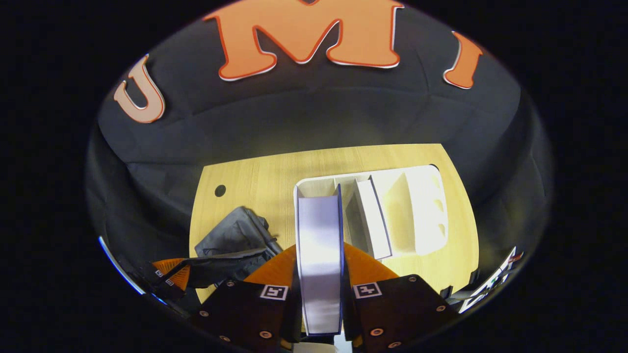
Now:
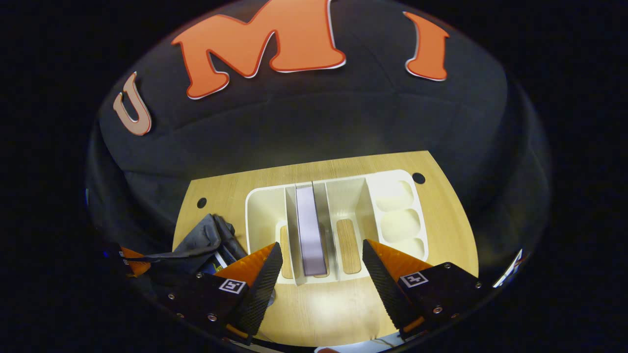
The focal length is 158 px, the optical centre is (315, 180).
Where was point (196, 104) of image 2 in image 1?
[227, 86]
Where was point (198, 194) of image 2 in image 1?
[214, 181]
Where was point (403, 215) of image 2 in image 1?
[433, 205]
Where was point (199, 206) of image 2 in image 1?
[217, 194]
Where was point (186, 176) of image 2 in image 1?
[198, 162]
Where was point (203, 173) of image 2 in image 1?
[219, 158]
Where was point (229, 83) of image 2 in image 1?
[275, 66]
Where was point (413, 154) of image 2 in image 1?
[428, 146]
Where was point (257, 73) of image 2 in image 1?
[310, 60]
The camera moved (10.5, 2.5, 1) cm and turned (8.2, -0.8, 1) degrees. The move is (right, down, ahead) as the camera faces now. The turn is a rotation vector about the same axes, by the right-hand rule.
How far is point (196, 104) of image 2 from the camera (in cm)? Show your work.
Match in image 1: (227, 86)
Lens distortion: too large to triangulate
Depth ≈ 25.6 cm
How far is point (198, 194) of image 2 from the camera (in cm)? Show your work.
Match in image 1: (214, 181)
Lens distortion: too large to triangulate
Depth ≈ 55.3 cm
